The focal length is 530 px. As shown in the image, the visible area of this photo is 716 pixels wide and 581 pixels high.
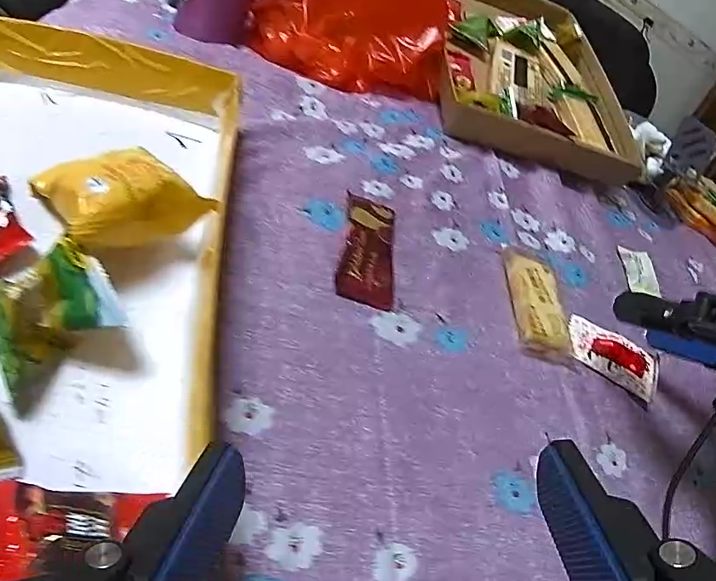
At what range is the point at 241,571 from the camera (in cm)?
15.7

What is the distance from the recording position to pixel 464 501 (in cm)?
20.8

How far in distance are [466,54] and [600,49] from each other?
1.224 metres

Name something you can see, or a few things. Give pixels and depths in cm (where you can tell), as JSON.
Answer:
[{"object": "yellow tray", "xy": [224, 230]}, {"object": "red bar", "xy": [366, 263], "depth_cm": 28.4}]

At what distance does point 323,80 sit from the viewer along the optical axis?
40.2 cm

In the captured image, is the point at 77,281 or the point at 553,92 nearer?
the point at 77,281

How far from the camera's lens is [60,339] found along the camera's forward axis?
0.175 metres

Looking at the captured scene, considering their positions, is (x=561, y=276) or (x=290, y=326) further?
(x=561, y=276)

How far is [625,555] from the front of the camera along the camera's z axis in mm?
67

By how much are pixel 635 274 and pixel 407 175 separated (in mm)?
212

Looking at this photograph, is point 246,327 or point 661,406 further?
point 661,406

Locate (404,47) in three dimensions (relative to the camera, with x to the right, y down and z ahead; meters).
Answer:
(0.038, -0.214, 0.426)

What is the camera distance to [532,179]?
0.431 m

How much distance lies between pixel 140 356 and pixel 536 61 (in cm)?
49.4

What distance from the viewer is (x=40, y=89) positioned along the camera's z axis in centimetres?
26.5

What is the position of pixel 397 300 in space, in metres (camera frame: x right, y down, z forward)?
(0.021, 0.005, 0.277)

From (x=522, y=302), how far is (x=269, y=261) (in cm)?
15.3

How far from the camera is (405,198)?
0.346 metres
